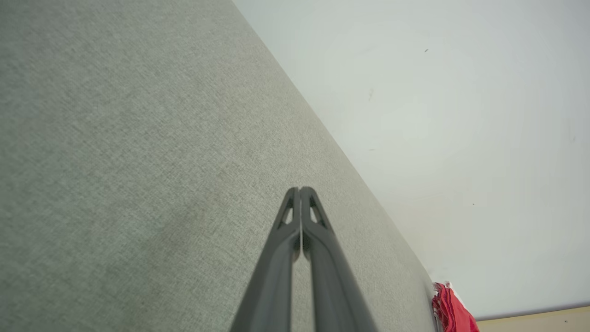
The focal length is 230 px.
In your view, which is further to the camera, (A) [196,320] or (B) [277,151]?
(B) [277,151]

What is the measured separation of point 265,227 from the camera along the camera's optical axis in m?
0.176

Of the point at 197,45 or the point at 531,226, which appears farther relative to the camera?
the point at 531,226

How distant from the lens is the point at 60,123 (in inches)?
4.18

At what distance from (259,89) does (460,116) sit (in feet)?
1.965

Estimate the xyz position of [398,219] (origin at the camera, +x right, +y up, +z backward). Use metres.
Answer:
(0.406, -0.225, -0.849)

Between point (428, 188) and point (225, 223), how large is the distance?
77.8 centimetres

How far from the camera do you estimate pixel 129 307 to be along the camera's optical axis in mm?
101

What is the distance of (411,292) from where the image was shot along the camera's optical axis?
1.235 ft

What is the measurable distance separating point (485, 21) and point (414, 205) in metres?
0.570

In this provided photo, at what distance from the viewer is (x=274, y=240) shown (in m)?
0.072

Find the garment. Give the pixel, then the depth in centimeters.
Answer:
(449, 306), 41.9 centimeters

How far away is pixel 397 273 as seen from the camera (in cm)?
35.1

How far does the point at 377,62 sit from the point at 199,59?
19.56 inches

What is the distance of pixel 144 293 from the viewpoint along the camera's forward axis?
0.107 metres

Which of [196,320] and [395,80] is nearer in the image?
[196,320]

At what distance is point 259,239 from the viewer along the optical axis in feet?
0.546

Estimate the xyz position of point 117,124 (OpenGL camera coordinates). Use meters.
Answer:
(-0.098, 0.020, -0.126)
